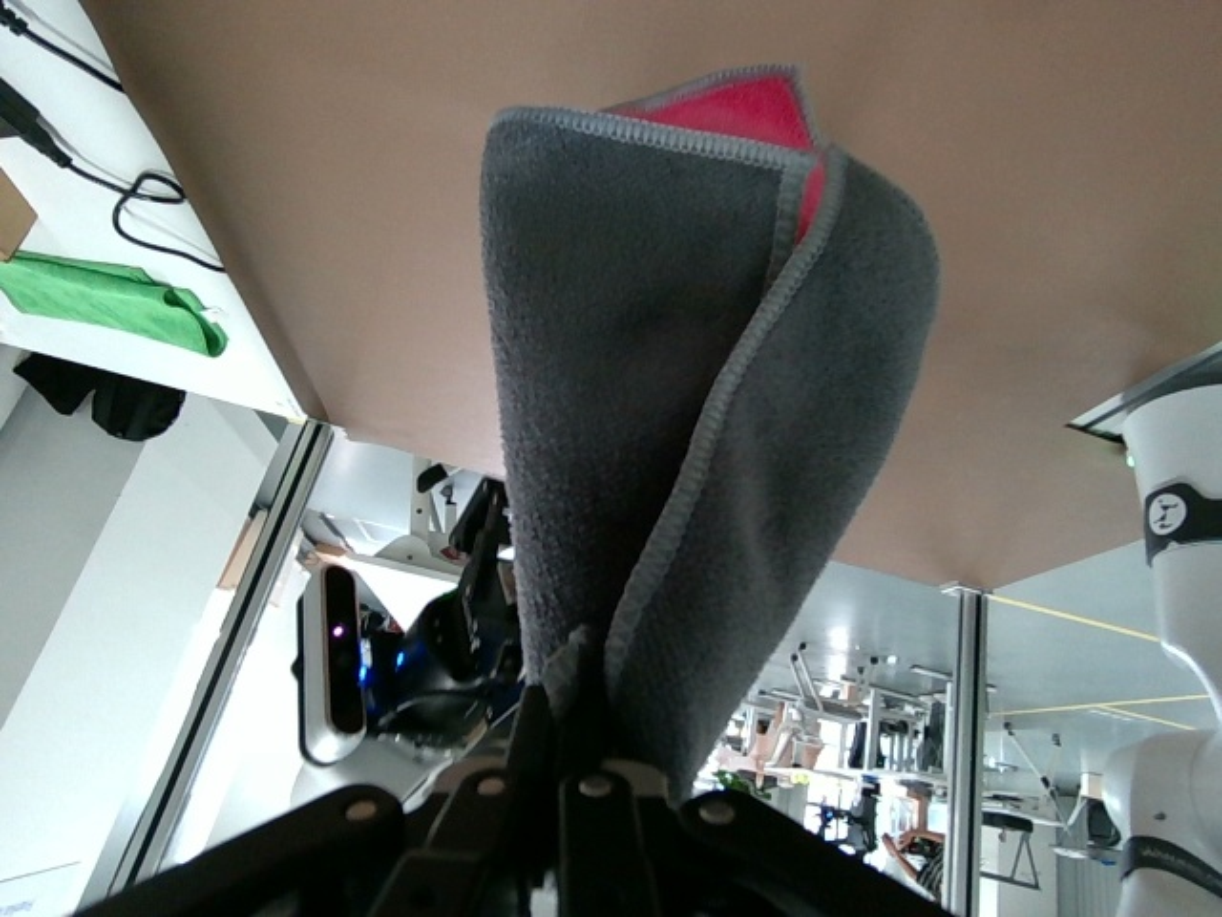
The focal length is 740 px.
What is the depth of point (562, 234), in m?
0.185
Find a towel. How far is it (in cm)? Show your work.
Position in the image: (715, 285)
Opposite edges: (505, 454), (902, 413)
Size in the image = sqrt((902 - 505)^2 + (454 - 413)^2) = 399 px
True size: about 9.8 cm
Distance = focal length * true size / size in the image = 740 * 9.8 / 399 = 18.2 cm
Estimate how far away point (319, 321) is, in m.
0.904
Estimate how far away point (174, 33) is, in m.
0.547
